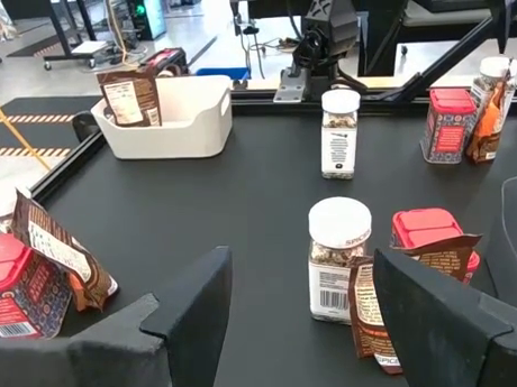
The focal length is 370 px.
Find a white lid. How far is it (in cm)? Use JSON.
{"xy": [338, 217], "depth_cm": 26.6}
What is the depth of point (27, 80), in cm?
391.4
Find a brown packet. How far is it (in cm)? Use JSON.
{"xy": [36, 229], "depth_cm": 30.0}
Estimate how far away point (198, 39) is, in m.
4.191
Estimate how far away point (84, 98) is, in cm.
332.2
